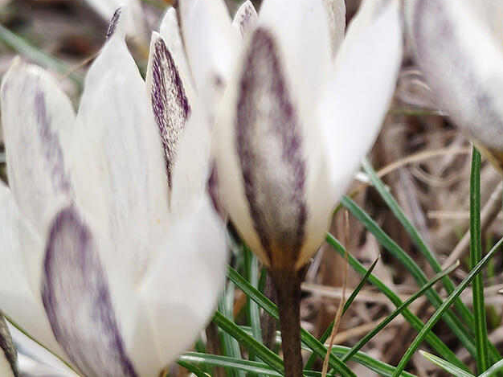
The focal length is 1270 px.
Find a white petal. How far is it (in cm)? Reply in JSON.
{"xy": [126, 153], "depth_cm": 15.2}
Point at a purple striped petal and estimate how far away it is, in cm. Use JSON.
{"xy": [270, 153], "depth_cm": 14.3}
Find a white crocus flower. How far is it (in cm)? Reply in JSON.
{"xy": [289, 92], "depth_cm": 14.2}
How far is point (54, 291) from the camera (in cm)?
14.4
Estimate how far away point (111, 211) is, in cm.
15.1
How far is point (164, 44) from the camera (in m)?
0.16
